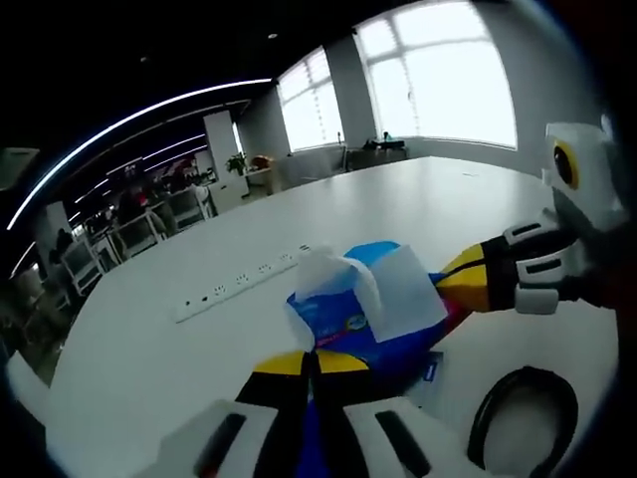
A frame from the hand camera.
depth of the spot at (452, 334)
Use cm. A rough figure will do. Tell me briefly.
From where the picture was taken, the spot at (452, 334) is about 17 centimetres away.

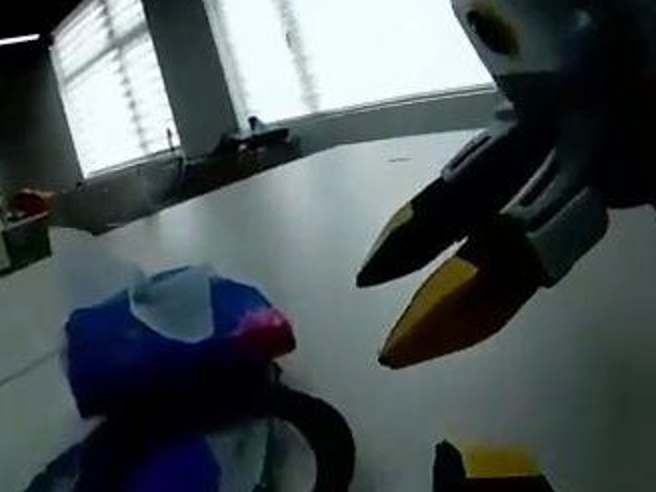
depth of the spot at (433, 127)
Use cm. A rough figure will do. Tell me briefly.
From where the picture was taken, the spot at (433, 127) is about 213 centimetres away.

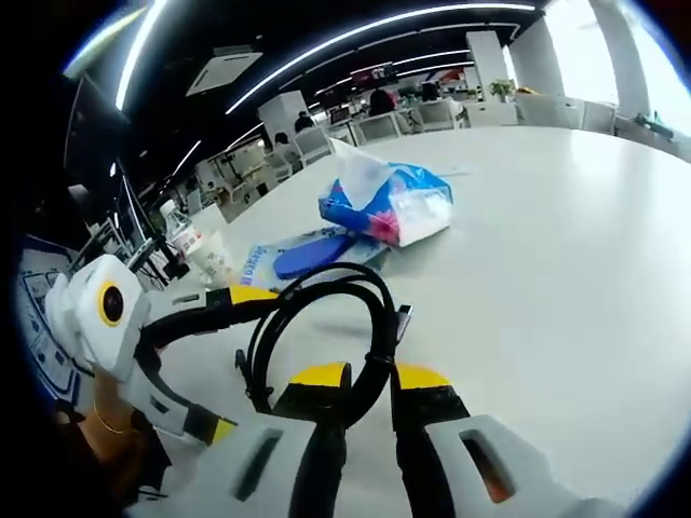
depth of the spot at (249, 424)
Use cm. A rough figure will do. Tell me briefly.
From where the picture was taken, the spot at (249, 424) is about 5 centimetres away.

